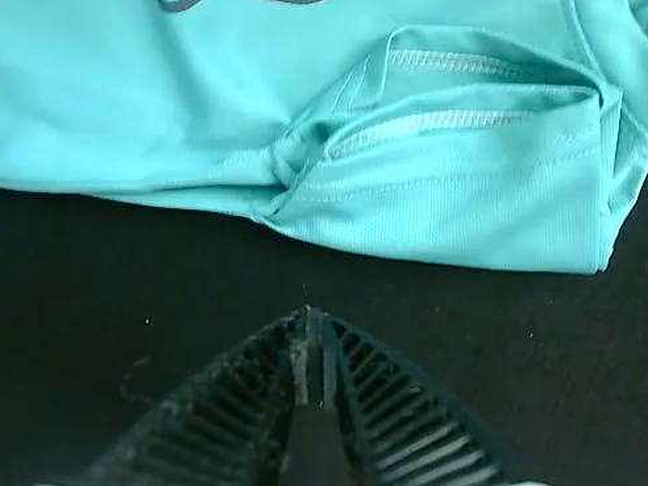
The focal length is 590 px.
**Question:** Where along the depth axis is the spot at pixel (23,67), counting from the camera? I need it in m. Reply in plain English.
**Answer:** The range from the camera to the spot at pixel (23,67) is 0.227 m.

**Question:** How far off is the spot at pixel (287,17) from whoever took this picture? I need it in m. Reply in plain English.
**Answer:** From where the picture was taken, the spot at pixel (287,17) is about 0.220 m away.

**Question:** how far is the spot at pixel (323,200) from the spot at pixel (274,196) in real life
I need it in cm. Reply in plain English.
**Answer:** The Euclidean distance from the spot at pixel (274,196) to the spot at pixel (323,200) measures 2.3 cm.

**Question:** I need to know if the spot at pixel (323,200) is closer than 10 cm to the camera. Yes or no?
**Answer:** no

